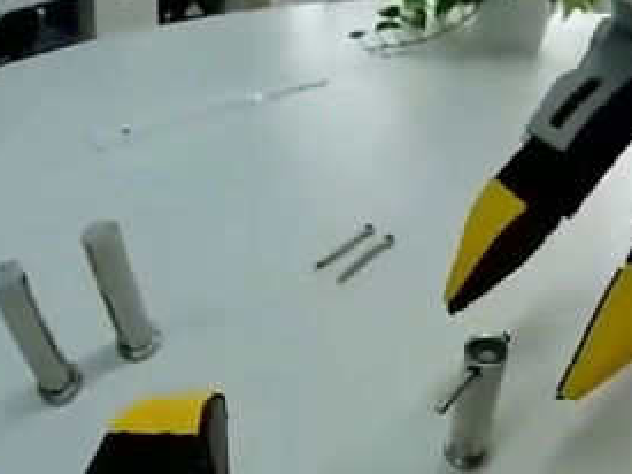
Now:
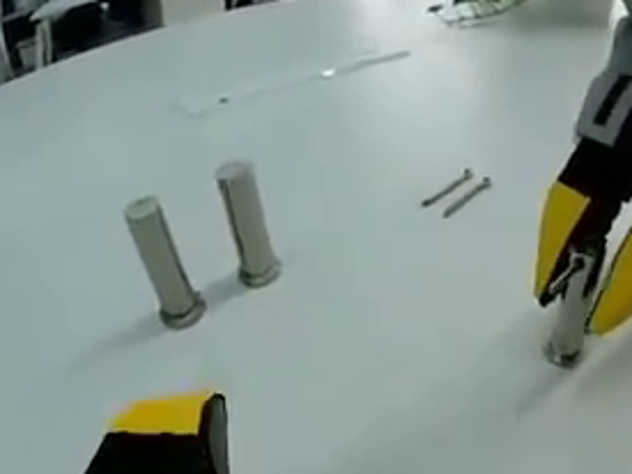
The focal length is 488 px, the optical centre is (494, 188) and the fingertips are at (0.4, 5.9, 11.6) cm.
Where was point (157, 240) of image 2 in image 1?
[23, 310]
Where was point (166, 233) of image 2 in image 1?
[31, 302]
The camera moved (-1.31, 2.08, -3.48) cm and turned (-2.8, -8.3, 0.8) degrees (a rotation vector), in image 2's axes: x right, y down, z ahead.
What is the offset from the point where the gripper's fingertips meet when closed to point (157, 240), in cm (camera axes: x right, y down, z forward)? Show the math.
In image 1: (23, 310)
Lens distortion: too large to triangulate
Depth by eye: about 18.2 cm
Right of the camera: about -15.3 cm
Down from the camera: about 2.4 cm
Offset = (right, down, depth) - fingertips = (-15.3, 2.4, 18.2) - (0.4, 5.9, 11.6) = (-15.7, -3.5, 6.6) cm
Between the fingers? no
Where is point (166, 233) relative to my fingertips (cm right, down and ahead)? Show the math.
In image 1: (31, 302)
Lens distortion: too large to triangulate
Depth by eye: about 18.8 cm
Right of the camera: about -15.2 cm
Down from the camera: about 2.1 cm
Offset = (right, down, depth) - fingertips = (-15.2, 2.1, 18.8) - (0.4, 5.9, 11.6) = (-15.6, -3.8, 7.2) cm
Between the fingers? no
